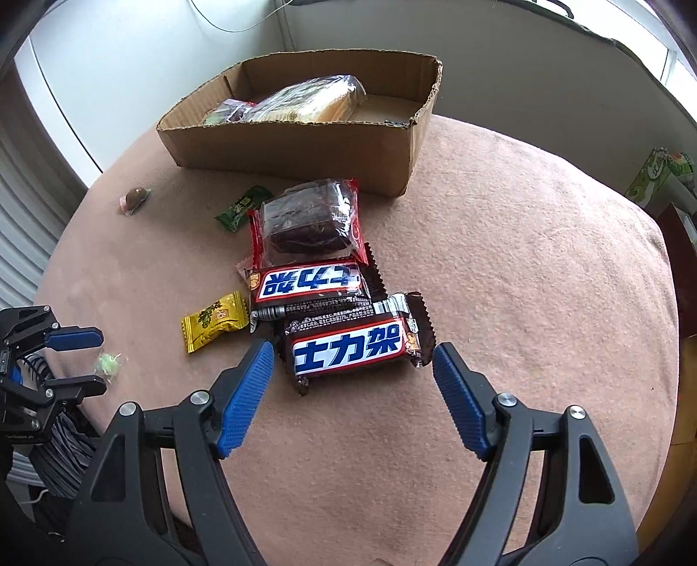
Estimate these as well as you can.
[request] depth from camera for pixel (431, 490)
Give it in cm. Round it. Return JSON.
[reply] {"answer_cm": 10}
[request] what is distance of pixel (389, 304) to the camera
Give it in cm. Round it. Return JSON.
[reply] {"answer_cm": 13}
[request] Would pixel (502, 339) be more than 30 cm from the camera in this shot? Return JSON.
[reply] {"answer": false}
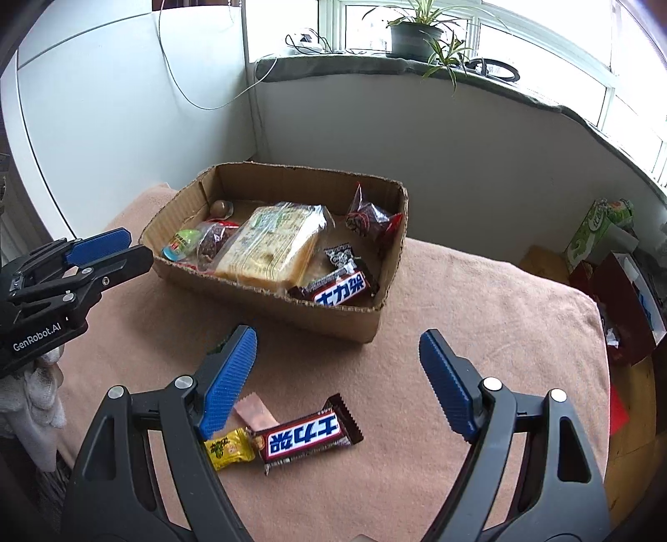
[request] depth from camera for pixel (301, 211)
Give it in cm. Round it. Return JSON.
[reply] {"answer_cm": 26}
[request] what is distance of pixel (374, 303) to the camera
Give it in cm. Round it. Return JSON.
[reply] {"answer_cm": 23}
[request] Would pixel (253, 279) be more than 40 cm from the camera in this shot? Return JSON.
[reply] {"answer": false}
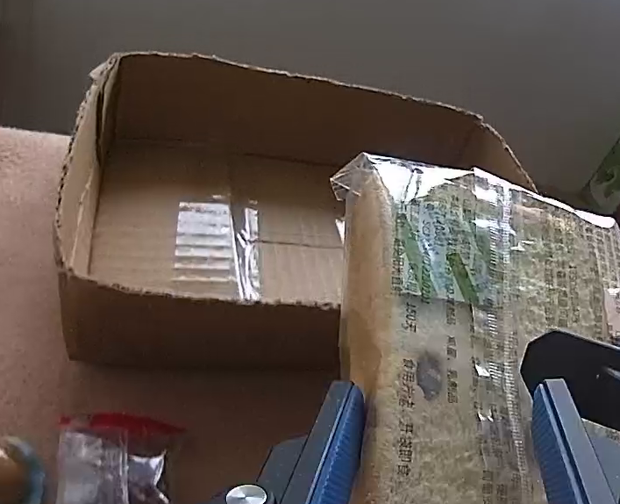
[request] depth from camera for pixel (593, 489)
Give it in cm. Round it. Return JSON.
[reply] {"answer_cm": 7}
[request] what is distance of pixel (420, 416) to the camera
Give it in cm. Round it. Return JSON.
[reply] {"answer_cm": 12}
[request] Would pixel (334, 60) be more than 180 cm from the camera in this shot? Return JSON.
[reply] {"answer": false}
